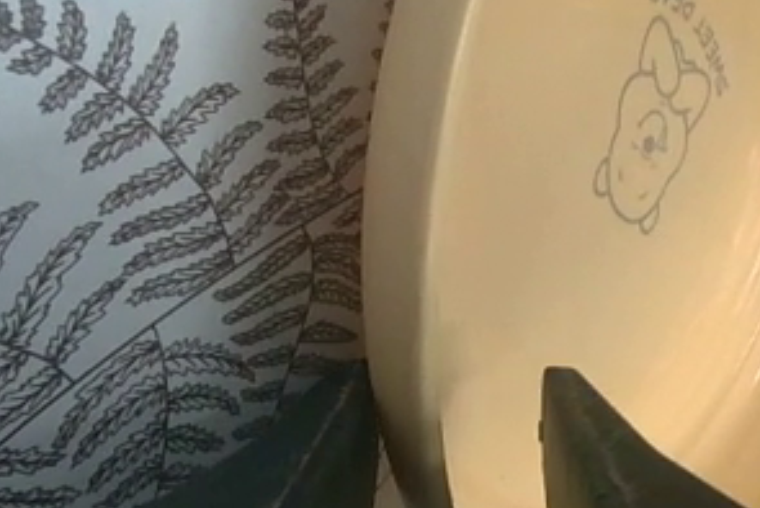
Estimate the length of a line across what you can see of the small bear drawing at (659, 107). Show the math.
Real span ~ 3.4 cm
Opposite edges: (616, 213), (683, 50)
Apparent span = sqrt((683 - 616)**2 + (213 - 50)**2) = 176 px
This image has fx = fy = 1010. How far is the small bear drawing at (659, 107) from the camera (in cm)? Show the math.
Distance = focal length * real span / apparent span = 1010 * 3.4 / 176 = 19.5 cm
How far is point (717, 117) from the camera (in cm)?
21.4
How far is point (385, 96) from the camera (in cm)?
12.0
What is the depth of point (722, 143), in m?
0.218
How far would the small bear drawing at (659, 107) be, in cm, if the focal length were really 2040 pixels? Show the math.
Distance = focal length * real span / apparent span = 2040 * 3.4 / 176 = 39.4 cm
